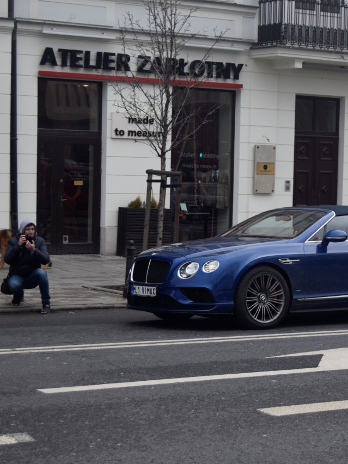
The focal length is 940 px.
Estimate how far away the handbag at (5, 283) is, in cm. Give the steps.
Edges: (8, 275), (10, 294)
Actual size ~ 25.6 cm
Apparent size = sqrt((10 - 8)**2 + (294 - 275)**2) = 19 px
Depth = focal length * actual size / apparent size = 940 * 25.6 / 19 = 1266.5 cm
